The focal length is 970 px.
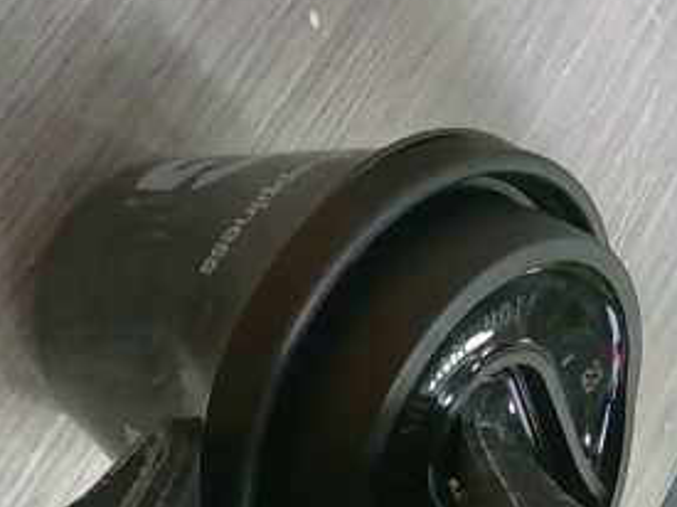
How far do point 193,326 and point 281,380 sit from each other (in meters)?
0.030

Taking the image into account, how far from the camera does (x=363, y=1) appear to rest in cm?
25.8

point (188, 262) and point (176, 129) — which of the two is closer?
point (188, 262)

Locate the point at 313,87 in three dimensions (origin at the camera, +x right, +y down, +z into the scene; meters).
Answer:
(-0.006, -0.042, 0.252)

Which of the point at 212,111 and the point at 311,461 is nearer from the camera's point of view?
the point at 311,461

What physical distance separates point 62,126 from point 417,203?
4.16 inches

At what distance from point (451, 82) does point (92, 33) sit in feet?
0.379

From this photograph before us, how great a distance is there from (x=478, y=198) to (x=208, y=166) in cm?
6.3

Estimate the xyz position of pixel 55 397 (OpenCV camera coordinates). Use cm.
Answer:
(-6.2, 3.2, 21.0)

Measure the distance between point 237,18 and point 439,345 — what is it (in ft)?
0.441

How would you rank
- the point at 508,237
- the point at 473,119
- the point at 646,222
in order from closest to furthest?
the point at 508,237 < the point at 473,119 < the point at 646,222

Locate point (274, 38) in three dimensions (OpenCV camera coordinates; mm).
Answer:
(-16, -52, 241)

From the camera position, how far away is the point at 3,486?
211 millimetres

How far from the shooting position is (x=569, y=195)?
15.1 centimetres

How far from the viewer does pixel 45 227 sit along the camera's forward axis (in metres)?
0.209

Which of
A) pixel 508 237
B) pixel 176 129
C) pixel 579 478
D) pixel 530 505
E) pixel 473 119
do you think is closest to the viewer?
pixel 530 505

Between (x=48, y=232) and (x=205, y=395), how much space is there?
3.34 inches

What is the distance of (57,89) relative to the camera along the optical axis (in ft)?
0.675

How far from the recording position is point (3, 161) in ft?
0.657

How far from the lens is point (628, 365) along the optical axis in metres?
0.158

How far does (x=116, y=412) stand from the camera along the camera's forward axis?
0.171 metres

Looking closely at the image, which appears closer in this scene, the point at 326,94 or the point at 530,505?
the point at 530,505

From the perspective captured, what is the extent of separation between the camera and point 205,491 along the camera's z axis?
0.129 meters
